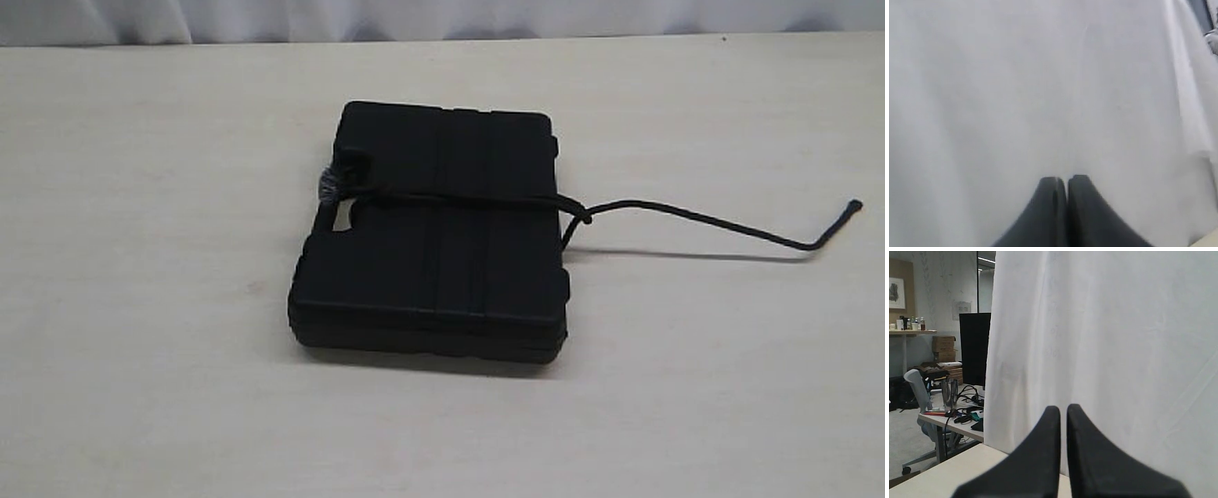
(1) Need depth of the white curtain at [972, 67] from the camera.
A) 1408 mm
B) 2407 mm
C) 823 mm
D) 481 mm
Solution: C) 823 mm
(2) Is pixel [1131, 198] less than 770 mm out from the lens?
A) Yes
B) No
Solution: B) No
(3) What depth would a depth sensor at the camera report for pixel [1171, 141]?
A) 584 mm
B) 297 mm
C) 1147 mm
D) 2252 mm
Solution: C) 1147 mm
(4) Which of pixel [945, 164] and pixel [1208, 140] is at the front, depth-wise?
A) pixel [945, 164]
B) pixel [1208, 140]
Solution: A) pixel [945, 164]
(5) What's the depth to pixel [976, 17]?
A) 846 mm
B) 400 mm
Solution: A) 846 mm
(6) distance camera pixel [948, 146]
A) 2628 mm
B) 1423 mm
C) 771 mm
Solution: C) 771 mm
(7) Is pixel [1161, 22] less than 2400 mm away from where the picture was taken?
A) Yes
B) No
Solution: A) Yes
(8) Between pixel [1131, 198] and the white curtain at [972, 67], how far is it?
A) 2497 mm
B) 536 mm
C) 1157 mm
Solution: B) 536 mm
